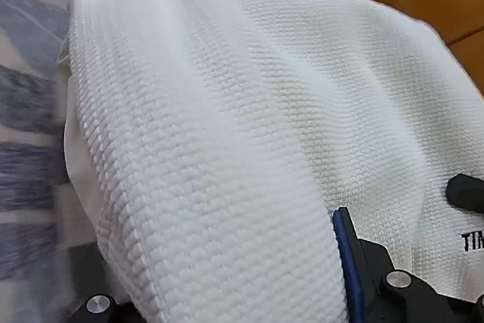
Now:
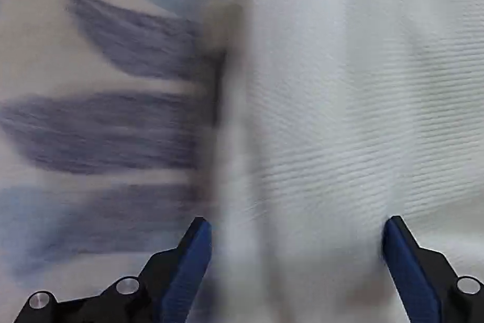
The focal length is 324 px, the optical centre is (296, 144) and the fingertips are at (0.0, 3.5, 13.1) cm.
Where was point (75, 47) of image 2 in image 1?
out of view
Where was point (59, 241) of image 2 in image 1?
out of view
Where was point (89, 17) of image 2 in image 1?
out of view
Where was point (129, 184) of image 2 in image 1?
[6, 223]
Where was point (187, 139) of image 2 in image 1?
[50, 185]
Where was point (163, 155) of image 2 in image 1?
[32, 198]
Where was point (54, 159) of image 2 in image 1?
out of view
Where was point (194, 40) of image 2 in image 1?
[55, 99]
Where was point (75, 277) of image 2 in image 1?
out of view
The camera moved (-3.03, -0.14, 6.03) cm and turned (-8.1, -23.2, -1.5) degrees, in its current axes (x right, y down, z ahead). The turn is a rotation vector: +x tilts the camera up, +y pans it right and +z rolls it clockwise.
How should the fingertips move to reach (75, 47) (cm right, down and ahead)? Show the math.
In image 1: out of view, so can't triangulate
Depth by eye ~ 22.2 cm
Right of the camera ~ -19.0 cm
Down from the camera ~ -8.4 cm
Offset = (right, down, depth) - fingertips = (-19.0, -8.4, 22.2) - (0.0, 3.5, 13.1) = (-19.0, -11.9, 9.1) cm
Would closing now pinch that exact spot? no
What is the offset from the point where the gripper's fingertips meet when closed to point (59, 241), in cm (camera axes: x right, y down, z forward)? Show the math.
In image 1: out of view, so can't triangulate
Depth by eye ~ 19.3 cm
Right of the camera ~ -18.3 cm
Down from the camera ~ 7.5 cm
Offset = (right, down, depth) - fingertips = (-18.3, 7.5, 19.3) - (0.0, 3.5, 13.1) = (-18.3, 4.0, 6.2) cm
Would closing now pinch that exact spot? no
